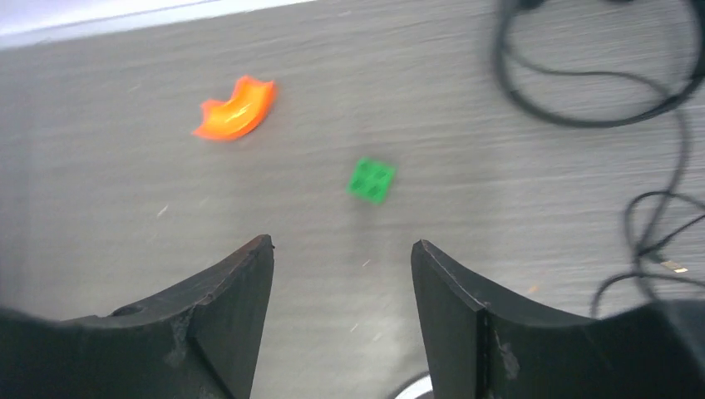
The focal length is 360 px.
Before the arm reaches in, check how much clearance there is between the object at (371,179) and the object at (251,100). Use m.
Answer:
0.10
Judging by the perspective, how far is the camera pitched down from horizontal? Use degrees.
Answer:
77
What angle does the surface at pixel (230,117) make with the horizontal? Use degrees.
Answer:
8
